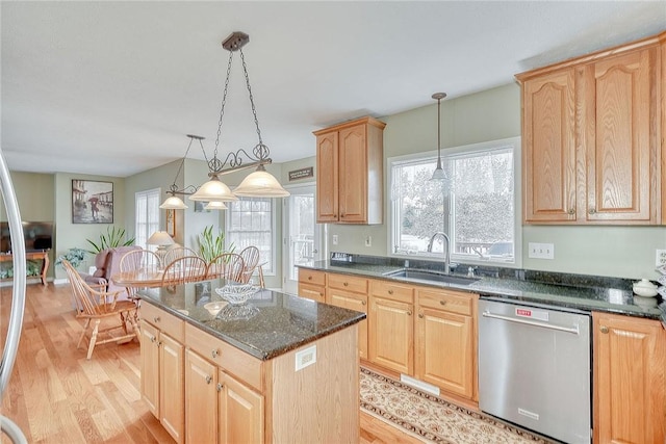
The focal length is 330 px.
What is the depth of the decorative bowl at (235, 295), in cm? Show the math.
Edges: (215, 290), (259, 290)
Actual span: about 25.9 cm
Span in the image = 259 - 215 = 44 px
Distance = focal length * actual span / span in the image = 330 * 25.9 / 44 = 194.2 cm
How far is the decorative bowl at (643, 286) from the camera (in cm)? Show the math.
Edges: (632, 288), (657, 288)
Actual span: about 15.9 cm
Span in the image = 657 - 632 = 25 px
Distance = focal length * actual span / span in the image = 330 * 15.9 / 25 = 209.9 cm
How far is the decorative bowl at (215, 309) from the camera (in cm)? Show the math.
Edges: (203, 306), (226, 306)
Actual span: about 12.9 cm
Span in the image = 226 - 203 = 23 px
Distance = focal length * actual span / span in the image = 330 * 12.9 / 23 = 185.1 cm
